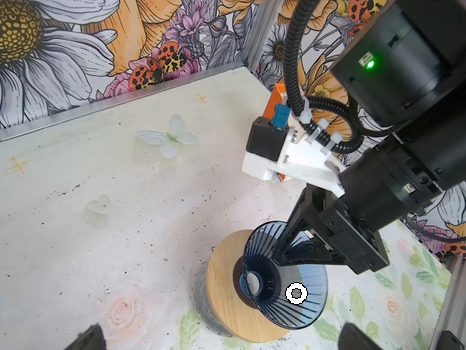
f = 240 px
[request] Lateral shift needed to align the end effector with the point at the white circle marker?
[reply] Right 8.2 cm
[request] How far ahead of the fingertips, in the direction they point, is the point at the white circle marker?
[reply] Roughly 13.0 cm
